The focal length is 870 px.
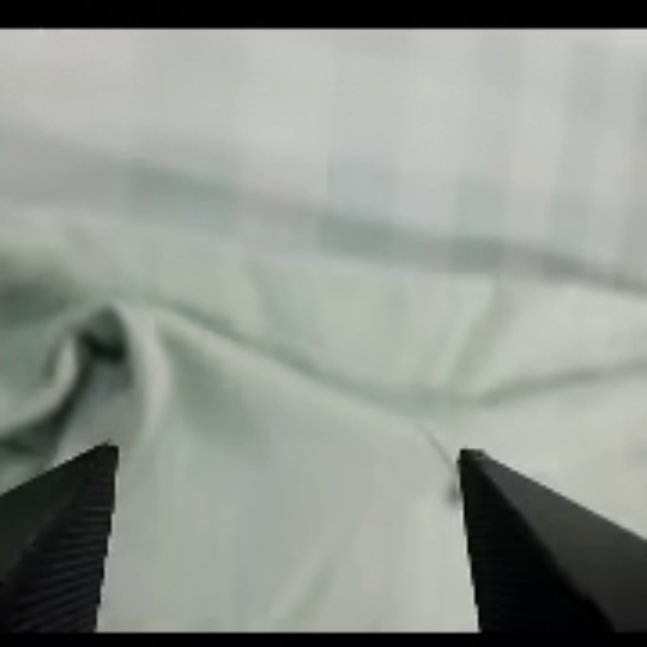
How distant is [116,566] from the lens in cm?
24.9

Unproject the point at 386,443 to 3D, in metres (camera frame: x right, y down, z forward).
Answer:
(0.025, 0.047, 0.337)

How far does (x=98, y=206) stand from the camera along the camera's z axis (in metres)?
0.23

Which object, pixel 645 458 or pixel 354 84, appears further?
pixel 645 458

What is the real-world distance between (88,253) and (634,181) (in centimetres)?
33.5

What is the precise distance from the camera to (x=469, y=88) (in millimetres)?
346

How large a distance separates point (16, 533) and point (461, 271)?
29.0cm

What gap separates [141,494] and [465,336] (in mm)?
168

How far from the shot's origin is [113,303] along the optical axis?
0.24 m

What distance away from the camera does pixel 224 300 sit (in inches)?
10.41

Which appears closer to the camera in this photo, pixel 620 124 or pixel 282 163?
pixel 282 163

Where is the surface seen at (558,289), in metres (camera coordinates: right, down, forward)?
(0.114, -0.016, 0.421)

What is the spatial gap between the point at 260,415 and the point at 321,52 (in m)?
0.12

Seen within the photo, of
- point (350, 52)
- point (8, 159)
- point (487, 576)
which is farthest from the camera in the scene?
point (350, 52)

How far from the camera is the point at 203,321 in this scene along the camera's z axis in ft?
0.85

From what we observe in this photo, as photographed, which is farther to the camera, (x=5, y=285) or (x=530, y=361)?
(x=530, y=361)

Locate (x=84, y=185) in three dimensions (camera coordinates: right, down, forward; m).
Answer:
(-0.062, -0.036, 0.225)

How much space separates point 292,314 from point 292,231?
0.03m

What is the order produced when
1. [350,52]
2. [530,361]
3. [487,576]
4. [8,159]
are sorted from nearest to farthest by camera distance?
1. [487,576]
2. [8,159]
3. [350,52]
4. [530,361]

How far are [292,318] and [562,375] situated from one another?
198mm

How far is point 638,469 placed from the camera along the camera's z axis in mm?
523

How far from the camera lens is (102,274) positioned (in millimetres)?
232

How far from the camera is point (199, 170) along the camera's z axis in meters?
0.25
